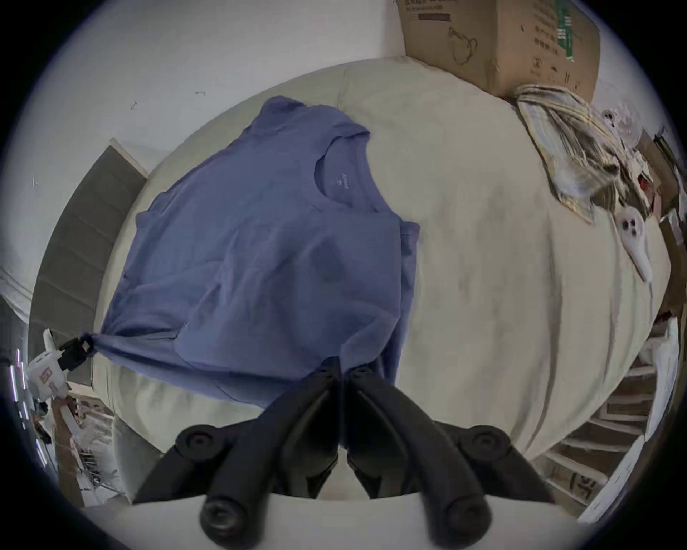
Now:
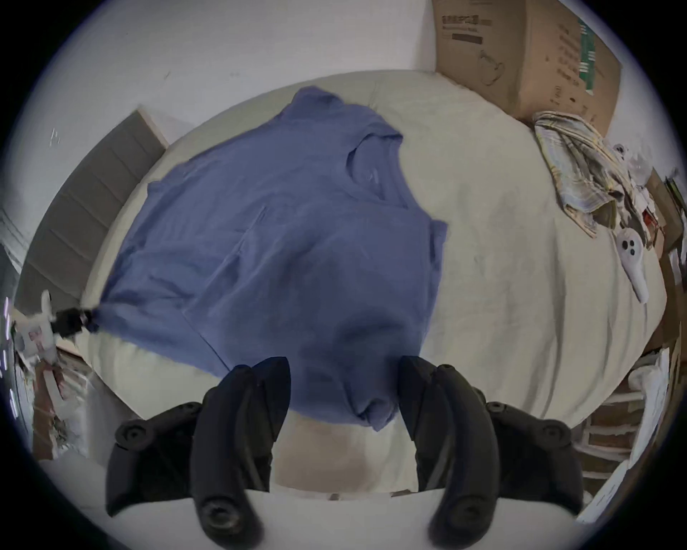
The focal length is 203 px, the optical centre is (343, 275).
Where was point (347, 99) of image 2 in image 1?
[312, 103]
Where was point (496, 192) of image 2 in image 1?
[481, 192]
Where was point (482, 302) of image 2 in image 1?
[465, 332]
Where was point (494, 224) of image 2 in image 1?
[479, 234]
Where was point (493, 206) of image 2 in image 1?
[479, 211]
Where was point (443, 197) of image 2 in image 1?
[419, 209]
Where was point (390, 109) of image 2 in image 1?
[359, 108]
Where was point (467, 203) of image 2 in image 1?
[448, 212]
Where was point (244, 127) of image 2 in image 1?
[215, 148]
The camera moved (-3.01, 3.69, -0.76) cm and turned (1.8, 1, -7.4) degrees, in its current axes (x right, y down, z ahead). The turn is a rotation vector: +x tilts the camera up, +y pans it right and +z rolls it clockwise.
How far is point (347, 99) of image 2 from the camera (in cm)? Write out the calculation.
Match in image 1: (312, 103)
Lens distortion: too large to triangulate
Depth by eye ≈ 37.4 cm
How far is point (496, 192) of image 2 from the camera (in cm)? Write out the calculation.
Match in image 1: (481, 192)
Lens distortion: too large to triangulate
Depth by eye ≈ 18.9 cm
